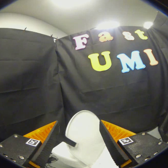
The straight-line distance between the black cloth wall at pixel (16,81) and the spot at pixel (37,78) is twenty-eight centimetres.
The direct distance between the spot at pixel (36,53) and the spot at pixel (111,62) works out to one hundred six centimetres.
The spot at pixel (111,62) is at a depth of one hundred thirteen centimetres.
